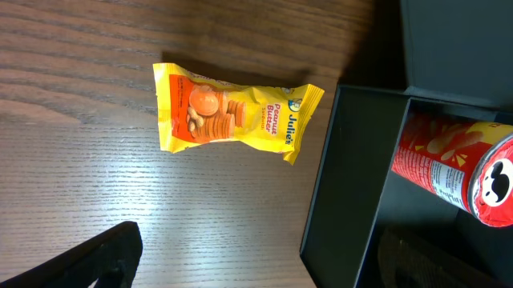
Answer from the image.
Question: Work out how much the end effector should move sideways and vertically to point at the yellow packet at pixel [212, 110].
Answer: 31 millimeters left / 13 millimeters up

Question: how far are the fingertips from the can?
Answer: around 162 millimeters

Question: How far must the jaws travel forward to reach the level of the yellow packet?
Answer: around 103 millimeters

